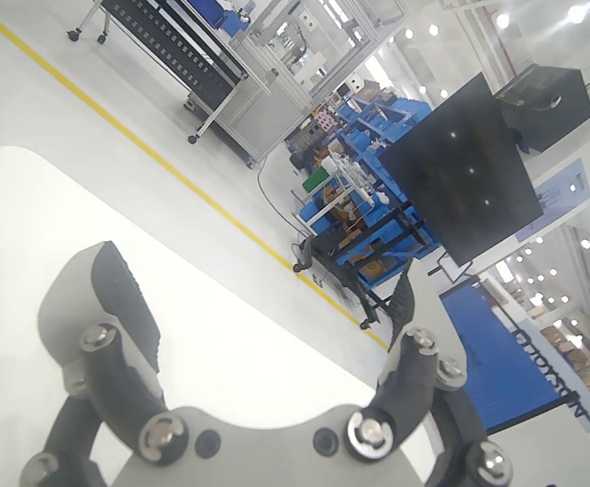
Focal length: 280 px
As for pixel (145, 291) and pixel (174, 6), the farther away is pixel (174, 6).
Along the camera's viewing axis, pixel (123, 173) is 1.49 m out.
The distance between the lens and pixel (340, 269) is 2.94 m.
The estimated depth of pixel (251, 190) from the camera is 2.92 m.
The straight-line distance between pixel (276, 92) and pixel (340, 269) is 1.96 m.
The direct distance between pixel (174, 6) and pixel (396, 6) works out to 2.38 m.
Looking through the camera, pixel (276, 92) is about 2.97 m away.
